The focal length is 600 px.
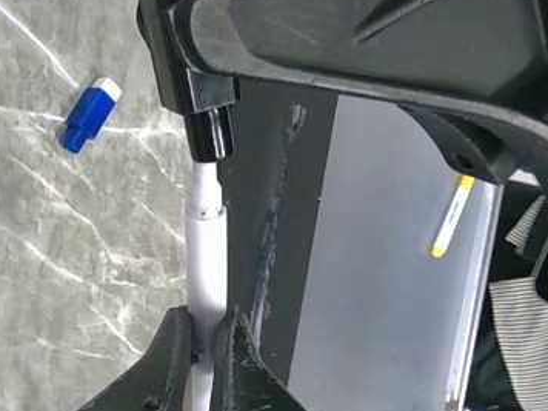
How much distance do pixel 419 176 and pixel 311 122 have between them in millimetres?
206

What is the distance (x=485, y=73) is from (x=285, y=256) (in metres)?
0.320

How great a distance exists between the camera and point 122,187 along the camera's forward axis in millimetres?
326

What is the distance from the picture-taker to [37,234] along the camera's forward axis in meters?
0.286

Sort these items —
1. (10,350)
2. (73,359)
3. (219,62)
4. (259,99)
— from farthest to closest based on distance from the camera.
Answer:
(259,99) > (73,359) > (10,350) > (219,62)

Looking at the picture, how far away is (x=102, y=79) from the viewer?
0.302 meters

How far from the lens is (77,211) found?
0.997 ft

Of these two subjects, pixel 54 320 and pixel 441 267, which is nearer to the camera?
pixel 54 320

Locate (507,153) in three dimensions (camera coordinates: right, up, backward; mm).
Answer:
(64, 14, -172)

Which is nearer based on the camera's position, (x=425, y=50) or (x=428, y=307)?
(x=425, y=50)

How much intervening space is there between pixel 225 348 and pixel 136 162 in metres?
0.234

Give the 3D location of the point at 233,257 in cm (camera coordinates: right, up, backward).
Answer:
(-2.8, -3.5, -40.2)

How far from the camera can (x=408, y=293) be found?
635mm

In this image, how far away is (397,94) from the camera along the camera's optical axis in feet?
0.413

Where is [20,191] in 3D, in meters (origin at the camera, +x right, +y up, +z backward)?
(-0.119, 0.006, -0.278)

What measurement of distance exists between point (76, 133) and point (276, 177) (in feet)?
0.559

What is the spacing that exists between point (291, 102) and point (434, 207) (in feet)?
0.956

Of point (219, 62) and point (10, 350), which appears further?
point (10, 350)

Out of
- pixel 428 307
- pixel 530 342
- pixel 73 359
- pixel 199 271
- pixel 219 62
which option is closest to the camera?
pixel 219 62

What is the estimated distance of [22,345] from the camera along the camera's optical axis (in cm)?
28.4

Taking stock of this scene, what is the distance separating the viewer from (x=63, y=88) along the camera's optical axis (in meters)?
0.292

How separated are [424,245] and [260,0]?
0.574 m

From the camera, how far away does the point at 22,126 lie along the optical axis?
10.84 inches
